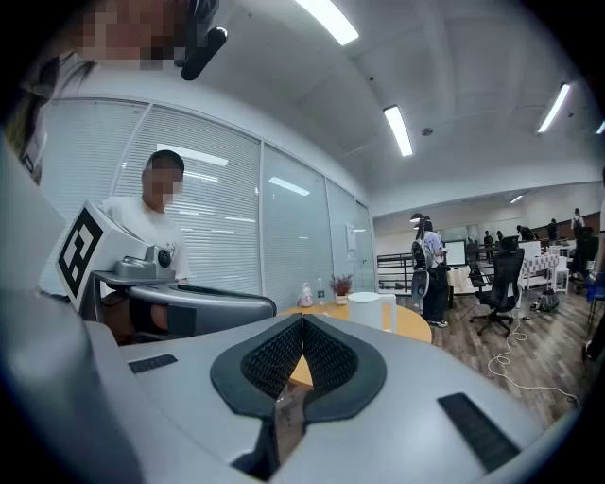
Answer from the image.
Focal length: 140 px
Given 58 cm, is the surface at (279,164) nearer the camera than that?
No
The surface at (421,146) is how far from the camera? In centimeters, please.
249.8 cm
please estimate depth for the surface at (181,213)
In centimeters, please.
75.8 cm
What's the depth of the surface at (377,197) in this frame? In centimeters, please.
348.5 cm
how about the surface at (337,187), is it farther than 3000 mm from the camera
No
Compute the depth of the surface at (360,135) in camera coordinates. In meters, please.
2.502 m
